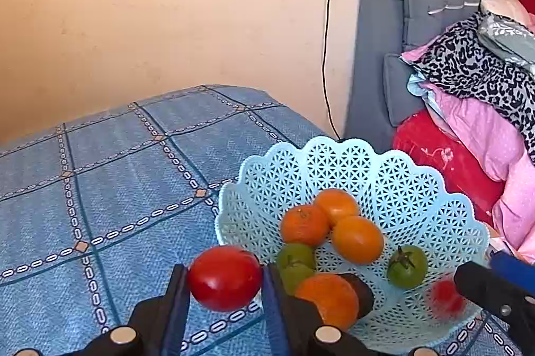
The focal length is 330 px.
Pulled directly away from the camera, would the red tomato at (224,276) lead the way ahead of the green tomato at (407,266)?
no
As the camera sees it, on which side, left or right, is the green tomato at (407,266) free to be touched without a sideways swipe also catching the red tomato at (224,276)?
right
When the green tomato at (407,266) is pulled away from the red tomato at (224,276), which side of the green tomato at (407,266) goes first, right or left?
right
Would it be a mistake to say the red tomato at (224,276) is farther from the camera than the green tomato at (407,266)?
yes
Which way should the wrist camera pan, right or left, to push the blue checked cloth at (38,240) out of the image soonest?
right
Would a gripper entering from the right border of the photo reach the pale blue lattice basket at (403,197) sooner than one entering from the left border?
yes
